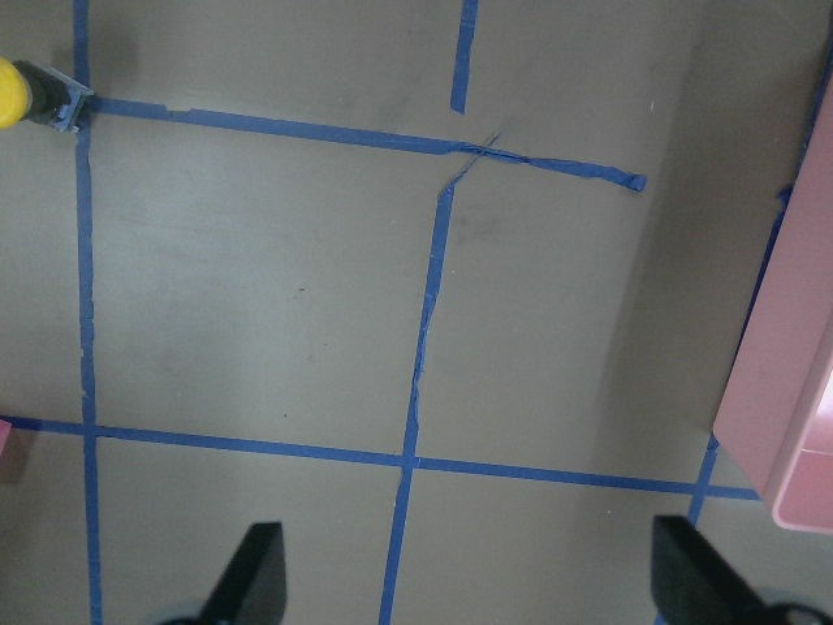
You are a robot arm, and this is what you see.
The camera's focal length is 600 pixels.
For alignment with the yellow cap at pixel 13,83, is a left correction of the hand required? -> yes
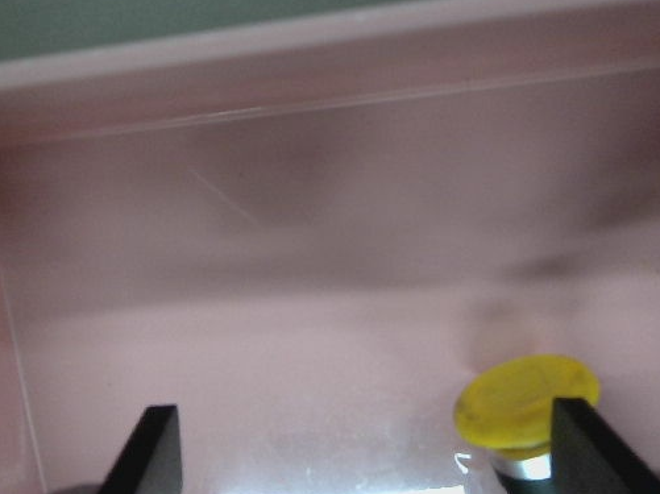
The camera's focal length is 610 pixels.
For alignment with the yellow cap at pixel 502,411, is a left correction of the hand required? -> no
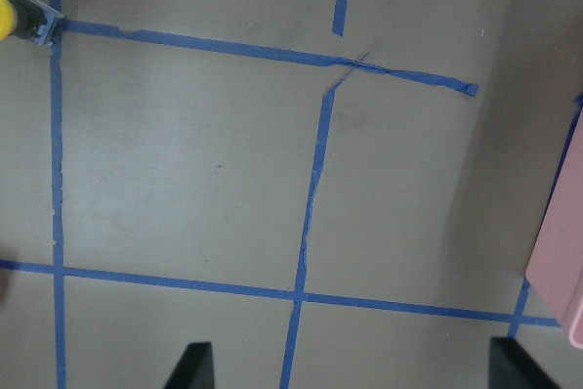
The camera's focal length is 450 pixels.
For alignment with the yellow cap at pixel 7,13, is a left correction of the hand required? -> yes
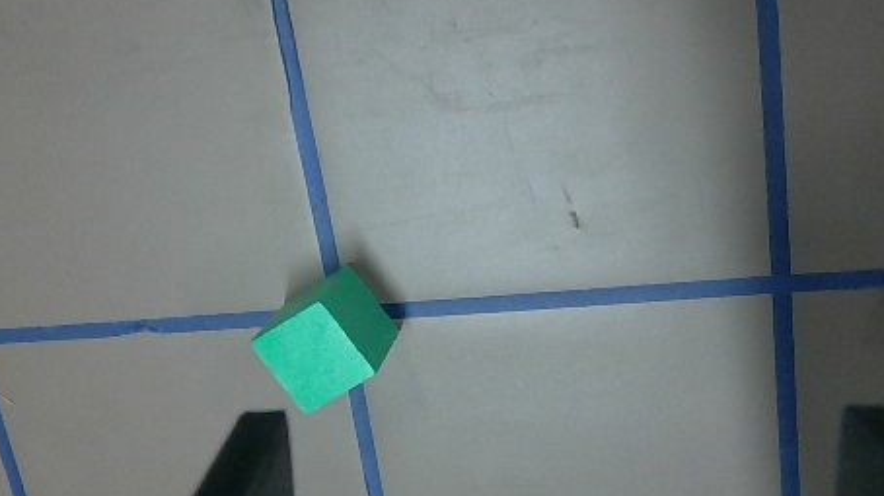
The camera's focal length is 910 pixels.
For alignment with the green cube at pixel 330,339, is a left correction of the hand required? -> yes
